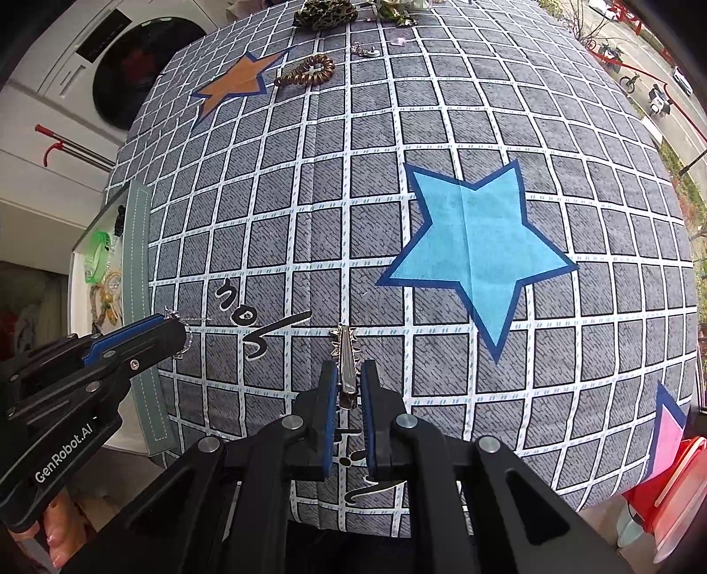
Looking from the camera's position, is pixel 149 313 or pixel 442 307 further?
pixel 149 313

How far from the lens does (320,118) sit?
0.193 m

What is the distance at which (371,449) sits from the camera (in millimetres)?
72

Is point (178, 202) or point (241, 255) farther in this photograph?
point (178, 202)

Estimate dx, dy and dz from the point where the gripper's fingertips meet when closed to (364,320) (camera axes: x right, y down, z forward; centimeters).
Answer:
(1.0, -2.4, 3.8)

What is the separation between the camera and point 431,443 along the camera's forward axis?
0.068 meters

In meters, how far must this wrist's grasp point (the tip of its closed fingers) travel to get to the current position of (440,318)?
0.066

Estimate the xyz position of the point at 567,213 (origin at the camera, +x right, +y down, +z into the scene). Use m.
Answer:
(0.156, -0.062, 0.137)

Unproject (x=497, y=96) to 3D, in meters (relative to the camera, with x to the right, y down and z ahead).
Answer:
(0.131, -0.178, 0.157)

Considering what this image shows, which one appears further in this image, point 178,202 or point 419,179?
point 178,202

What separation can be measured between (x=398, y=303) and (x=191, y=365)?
6.85 inches

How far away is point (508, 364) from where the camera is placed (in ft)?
0.461

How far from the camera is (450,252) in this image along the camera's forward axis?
15.8 cm

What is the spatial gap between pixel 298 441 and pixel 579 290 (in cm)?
18.6

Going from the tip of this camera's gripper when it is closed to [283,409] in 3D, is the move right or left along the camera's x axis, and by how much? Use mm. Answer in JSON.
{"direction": "left", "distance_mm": 44}

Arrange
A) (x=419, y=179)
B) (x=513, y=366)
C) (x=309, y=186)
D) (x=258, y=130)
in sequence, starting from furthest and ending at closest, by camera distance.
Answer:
(x=258, y=130) → (x=309, y=186) → (x=419, y=179) → (x=513, y=366)

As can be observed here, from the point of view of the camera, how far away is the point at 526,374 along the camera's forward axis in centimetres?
13.7

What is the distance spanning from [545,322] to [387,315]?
4.10 inches

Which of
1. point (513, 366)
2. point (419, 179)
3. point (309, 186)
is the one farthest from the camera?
point (309, 186)

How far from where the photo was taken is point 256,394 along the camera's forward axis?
0.180 metres

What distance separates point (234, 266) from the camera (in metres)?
0.197

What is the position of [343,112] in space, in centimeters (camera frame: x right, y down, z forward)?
(-0.3, -15.9, 18.9)

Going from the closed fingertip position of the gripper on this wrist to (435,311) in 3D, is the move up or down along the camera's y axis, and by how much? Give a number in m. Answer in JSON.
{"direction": "up", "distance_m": 0.031}

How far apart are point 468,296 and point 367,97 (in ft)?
0.607

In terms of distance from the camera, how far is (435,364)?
0.502 feet

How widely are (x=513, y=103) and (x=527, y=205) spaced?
10.6 centimetres

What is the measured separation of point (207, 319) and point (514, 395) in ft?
0.745
